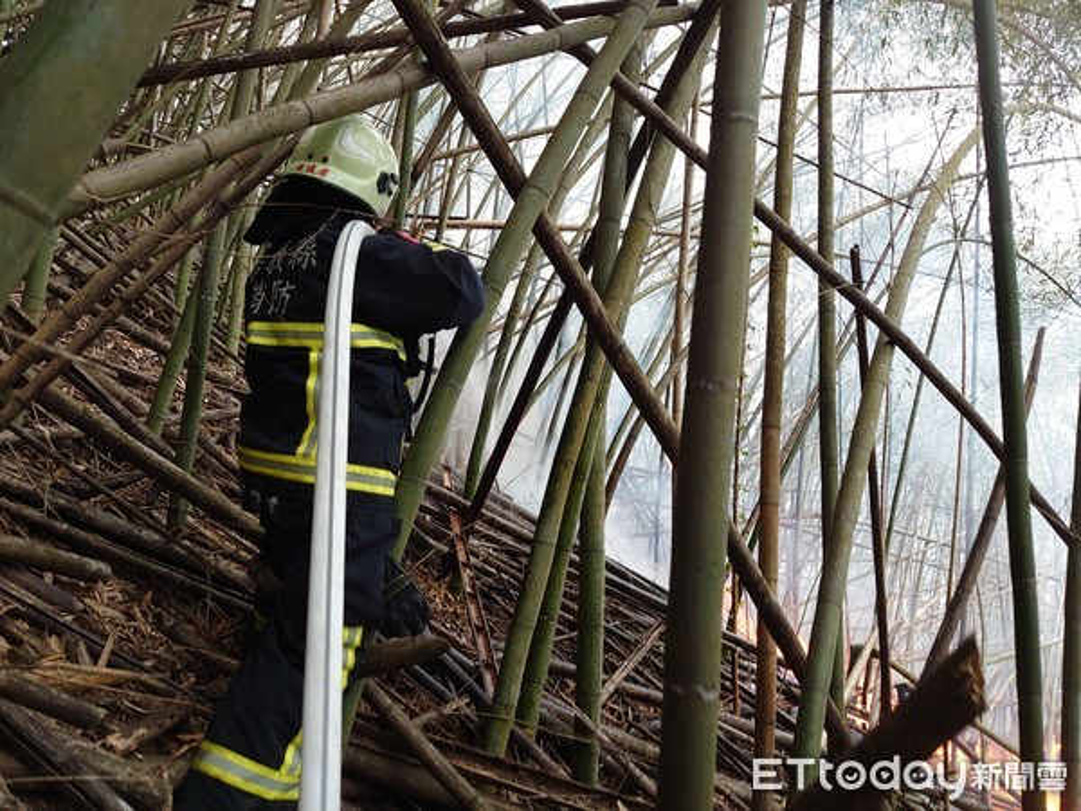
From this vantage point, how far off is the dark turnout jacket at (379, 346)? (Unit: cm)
About 358.5 cm.
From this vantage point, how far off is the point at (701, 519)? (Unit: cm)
About 240.5 cm.
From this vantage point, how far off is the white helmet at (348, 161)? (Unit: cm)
About 371.5 cm.
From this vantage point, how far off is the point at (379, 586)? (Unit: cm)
About 342.9 cm.
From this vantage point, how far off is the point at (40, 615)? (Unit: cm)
About 344.5 cm.
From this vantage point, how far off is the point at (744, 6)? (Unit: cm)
About 251.1 cm.
